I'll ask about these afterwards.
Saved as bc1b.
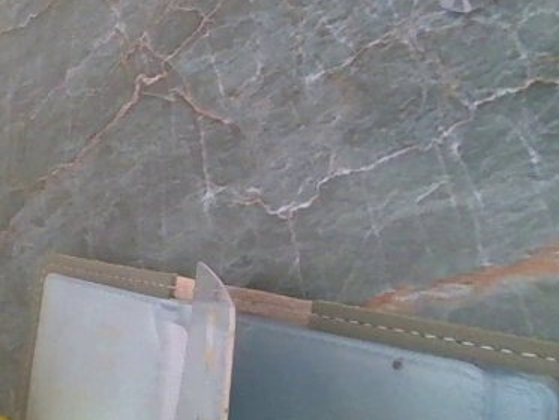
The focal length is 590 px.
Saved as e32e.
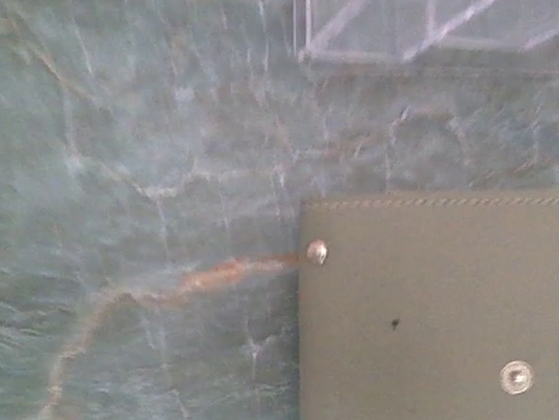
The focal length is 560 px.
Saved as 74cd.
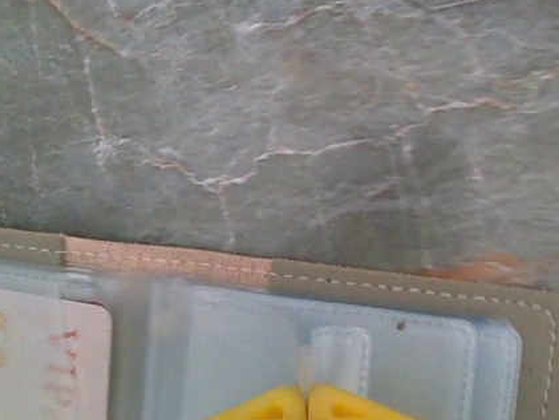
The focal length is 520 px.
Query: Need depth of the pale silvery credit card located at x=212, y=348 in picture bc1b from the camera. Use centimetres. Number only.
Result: 11.1
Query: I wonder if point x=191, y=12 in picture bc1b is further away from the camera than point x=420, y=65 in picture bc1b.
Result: Yes.
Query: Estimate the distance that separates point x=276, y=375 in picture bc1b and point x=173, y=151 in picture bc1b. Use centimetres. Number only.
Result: 7.7
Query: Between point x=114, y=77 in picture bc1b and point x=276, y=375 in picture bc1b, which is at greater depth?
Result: point x=114, y=77 in picture bc1b
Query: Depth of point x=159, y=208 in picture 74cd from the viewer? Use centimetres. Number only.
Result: 11.1
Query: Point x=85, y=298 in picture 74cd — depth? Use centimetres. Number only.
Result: 10.7
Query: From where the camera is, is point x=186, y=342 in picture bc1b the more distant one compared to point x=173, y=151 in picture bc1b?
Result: No.
